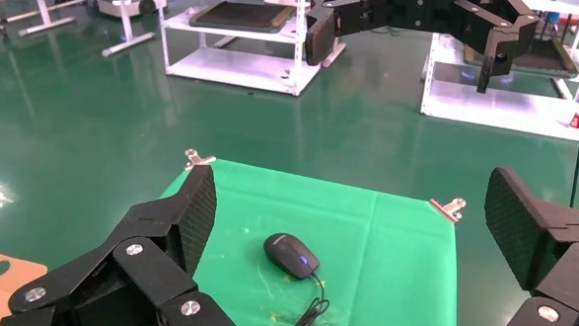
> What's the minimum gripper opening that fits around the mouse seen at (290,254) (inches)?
2.1 in
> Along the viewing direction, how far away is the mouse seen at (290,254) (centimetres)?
70.4 cm
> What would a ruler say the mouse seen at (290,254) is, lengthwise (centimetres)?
9.5 cm
